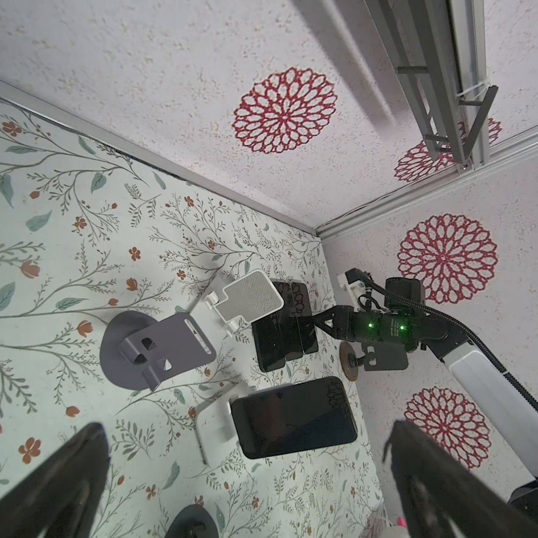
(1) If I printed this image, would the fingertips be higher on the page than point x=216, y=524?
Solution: yes
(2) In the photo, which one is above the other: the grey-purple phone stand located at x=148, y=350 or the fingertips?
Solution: the grey-purple phone stand located at x=148, y=350
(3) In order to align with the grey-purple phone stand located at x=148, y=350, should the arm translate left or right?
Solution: left
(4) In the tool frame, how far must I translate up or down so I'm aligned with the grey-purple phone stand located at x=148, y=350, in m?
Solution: down: 0.121 m
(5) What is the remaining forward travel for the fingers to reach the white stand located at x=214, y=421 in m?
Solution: 0.208 m
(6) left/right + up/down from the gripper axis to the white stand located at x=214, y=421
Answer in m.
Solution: left: 0.047 m, then down: 0.260 m
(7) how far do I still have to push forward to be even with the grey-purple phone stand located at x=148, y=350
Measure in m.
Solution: 0.178 m
